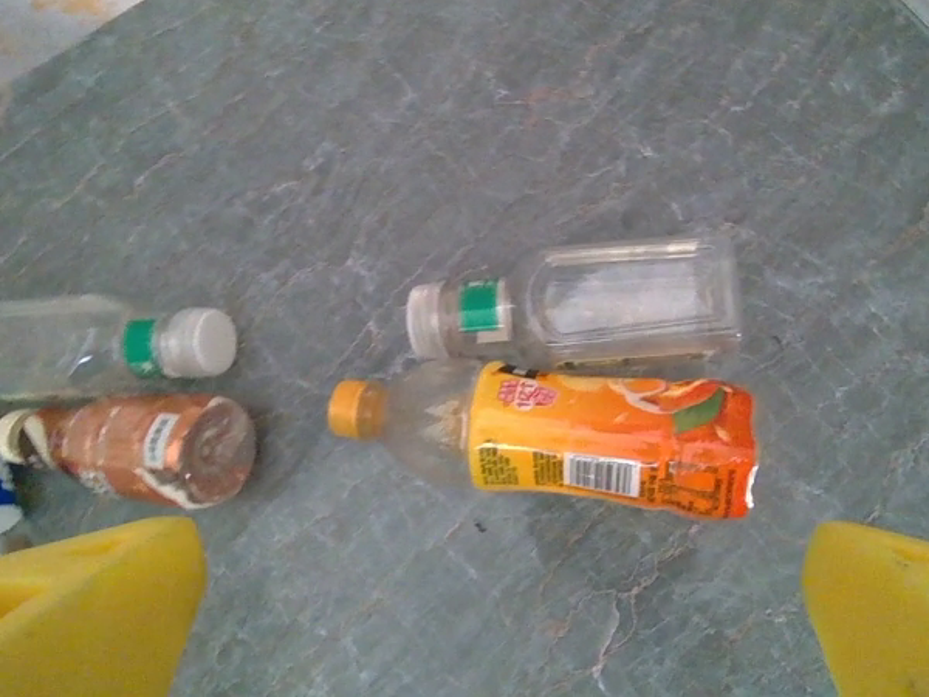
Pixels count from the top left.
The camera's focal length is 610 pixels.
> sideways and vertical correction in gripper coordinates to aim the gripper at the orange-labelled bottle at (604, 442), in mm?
44 mm to the right, then 90 mm down
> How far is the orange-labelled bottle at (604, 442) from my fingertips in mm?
About 176 mm
